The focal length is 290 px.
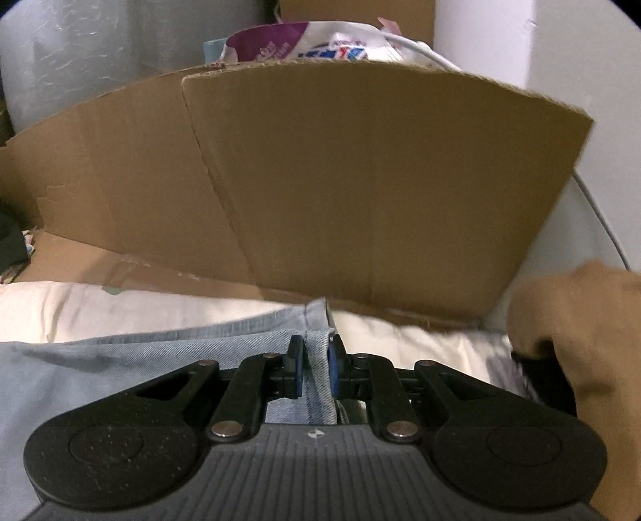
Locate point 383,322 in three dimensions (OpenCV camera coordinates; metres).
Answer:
(0.055, 0.044, 0.234)

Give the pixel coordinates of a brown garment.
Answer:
(580,316)

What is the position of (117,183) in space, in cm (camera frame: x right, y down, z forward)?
(-21.7, -9.2, 26.2)

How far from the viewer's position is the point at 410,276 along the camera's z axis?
22.4 centimetres

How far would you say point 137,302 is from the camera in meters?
0.267

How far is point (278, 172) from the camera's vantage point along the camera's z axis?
7.21 inches

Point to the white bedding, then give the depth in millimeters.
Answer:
(100, 308), 258 millimeters

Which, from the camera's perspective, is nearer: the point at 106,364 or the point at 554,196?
the point at 554,196

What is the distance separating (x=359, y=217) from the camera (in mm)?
194

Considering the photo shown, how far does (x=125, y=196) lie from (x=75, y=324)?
154 millimetres

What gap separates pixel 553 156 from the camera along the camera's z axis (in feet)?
0.372

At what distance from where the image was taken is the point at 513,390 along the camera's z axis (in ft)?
0.611

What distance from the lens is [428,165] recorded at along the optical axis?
0.148 meters

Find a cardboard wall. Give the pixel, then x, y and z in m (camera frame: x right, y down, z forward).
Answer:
(360, 192), at (0.027, -0.047, 0.178)

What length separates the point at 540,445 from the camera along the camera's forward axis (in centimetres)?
4.0

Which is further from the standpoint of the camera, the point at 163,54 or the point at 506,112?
the point at 163,54

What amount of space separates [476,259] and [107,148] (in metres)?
0.355

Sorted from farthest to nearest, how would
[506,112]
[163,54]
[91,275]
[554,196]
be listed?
[91,275] → [163,54] → [554,196] → [506,112]

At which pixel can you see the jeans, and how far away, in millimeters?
(132, 360), 190 millimeters

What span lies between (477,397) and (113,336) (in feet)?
0.924

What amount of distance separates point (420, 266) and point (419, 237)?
0.093 ft
